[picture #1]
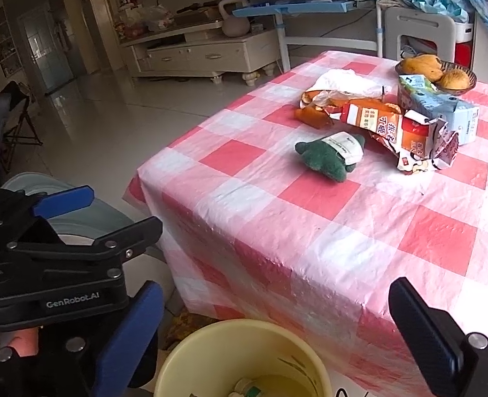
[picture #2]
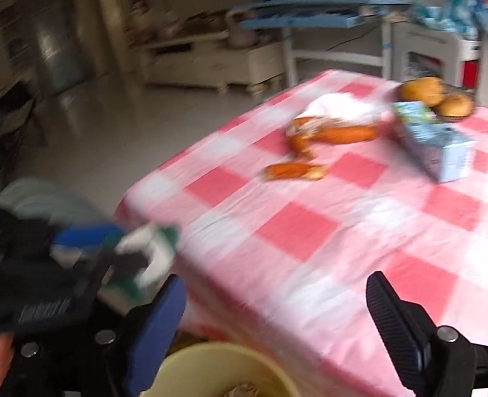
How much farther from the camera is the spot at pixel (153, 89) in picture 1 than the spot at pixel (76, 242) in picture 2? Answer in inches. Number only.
78.1
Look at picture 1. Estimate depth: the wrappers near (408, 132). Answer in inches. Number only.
10.2
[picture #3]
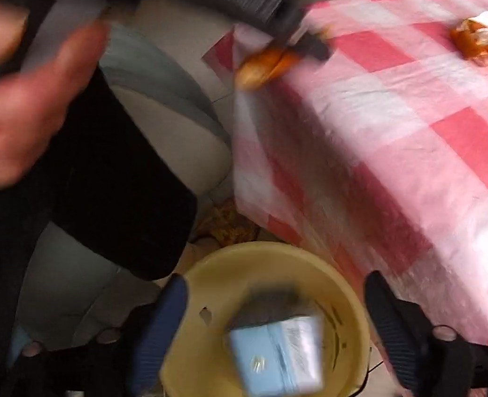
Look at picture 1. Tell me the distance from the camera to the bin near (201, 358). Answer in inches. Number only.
14.6
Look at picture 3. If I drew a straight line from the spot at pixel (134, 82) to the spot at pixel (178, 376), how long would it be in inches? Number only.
16.9
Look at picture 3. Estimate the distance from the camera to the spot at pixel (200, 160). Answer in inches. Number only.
20.8
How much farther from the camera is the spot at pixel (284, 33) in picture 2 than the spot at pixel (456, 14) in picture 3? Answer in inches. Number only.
47.9
